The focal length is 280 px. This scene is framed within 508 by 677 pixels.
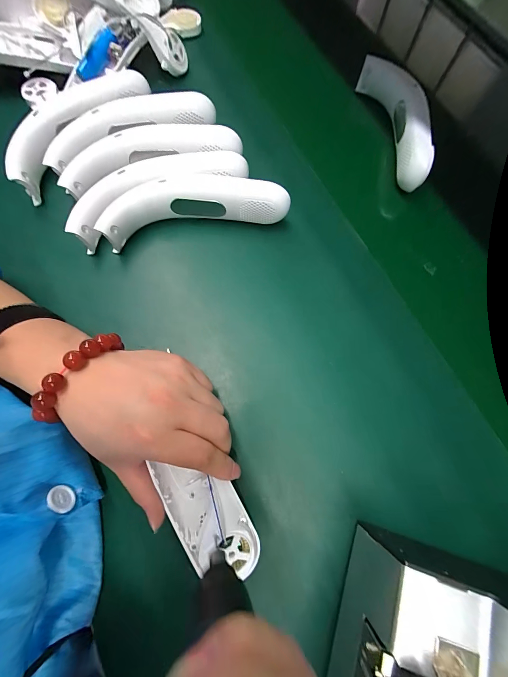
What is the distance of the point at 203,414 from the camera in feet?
0.68

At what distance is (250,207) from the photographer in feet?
0.99

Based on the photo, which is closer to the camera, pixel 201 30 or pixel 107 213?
pixel 107 213

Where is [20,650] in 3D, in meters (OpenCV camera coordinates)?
(-0.131, 0.175, 0.158)

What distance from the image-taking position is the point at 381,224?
15.74 inches

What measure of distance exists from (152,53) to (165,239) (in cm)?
27.0

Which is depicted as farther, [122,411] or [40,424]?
[40,424]

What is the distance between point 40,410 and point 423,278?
45.5 cm

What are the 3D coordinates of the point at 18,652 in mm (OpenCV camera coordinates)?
(-131, 175, 157)

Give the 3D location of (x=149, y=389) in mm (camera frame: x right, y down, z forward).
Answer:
(-73, 36, 197)

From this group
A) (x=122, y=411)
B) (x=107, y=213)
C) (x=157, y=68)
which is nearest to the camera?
(x=122, y=411)

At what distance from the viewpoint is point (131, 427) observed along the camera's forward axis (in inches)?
7.22

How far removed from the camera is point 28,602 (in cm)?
16.7

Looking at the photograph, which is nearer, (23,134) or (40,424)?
(40,424)

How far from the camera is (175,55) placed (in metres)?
0.38

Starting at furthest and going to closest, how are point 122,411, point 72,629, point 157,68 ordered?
point 157,68 > point 72,629 > point 122,411

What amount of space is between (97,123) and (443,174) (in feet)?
1.82

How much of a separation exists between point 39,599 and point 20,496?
2.43 inches

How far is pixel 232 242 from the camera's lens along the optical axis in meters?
0.33

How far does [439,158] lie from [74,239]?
1.959 ft

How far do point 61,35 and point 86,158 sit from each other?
0.20m

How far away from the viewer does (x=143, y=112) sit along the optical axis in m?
0.32

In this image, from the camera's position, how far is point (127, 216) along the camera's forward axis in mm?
296
